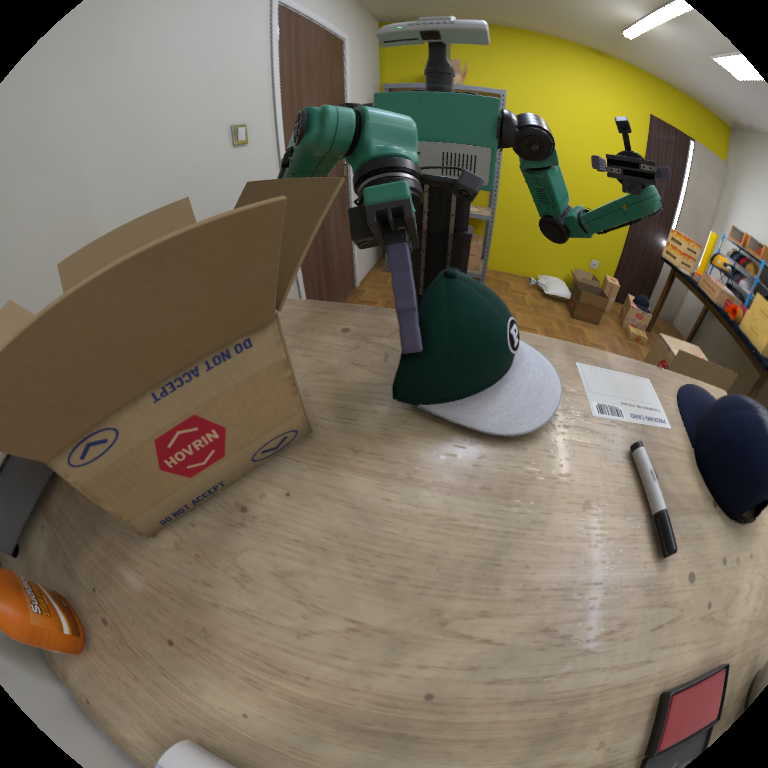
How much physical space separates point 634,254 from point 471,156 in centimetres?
288.3

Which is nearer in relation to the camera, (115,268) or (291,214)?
(115,268)

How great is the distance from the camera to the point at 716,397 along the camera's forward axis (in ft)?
0.965

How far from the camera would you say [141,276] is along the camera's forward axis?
78 mm

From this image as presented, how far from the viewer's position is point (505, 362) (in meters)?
0.275

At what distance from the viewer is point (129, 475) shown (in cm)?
15.3

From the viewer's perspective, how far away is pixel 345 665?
0.136 metres

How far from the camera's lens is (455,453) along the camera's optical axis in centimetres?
26.4

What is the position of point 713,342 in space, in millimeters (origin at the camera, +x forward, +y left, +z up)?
(1504, -3164, 399)

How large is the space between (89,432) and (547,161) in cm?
77.8

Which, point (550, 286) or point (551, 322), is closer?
point (551, 322)

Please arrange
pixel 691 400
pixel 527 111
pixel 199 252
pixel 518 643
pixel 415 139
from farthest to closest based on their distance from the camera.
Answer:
1. pixel 527 111
2. pixel 691 400
3. pixel 415 139
4. pixel 518 643
5. pixel 199 252

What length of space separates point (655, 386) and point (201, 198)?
49.34 inches

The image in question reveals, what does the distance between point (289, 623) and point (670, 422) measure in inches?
19.65

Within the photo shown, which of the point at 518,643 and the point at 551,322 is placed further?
the point at 551,322

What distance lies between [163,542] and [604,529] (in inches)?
15.98

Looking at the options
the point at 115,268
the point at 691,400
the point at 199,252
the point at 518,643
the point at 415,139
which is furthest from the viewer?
the point at 691,400

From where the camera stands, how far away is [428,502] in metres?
0.231

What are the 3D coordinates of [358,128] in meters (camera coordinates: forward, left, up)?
(0.206, 0.024, 0.245)

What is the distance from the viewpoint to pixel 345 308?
0.448 metres

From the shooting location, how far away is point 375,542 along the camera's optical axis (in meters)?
0.207

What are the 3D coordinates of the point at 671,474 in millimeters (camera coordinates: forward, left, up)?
(217, -342, -108)

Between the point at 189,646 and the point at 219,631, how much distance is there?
3.5 centimetres
